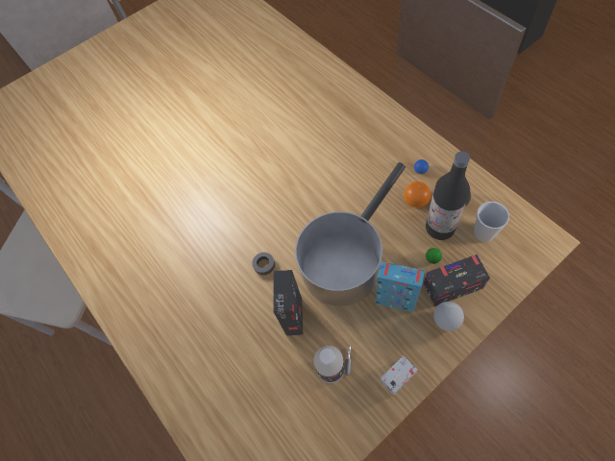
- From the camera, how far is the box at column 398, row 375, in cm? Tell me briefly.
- Somewhere near 100.2 centimeters.
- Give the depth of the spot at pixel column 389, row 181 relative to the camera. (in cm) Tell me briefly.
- 111.5 centimeters or so.
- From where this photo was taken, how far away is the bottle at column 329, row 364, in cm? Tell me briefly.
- Around 94.3 centimeters.
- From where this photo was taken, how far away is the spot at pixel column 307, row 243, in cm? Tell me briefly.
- It's about 116.5 centimeters away.
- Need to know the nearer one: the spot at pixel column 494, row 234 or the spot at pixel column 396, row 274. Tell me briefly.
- Closer: the spot at pixel column 396, row 274
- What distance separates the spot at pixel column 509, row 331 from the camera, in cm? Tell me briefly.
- It's roughly 191.8 centimeters from the lens.
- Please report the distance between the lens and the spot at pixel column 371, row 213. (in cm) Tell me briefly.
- Depth: 110.4 centimeters.
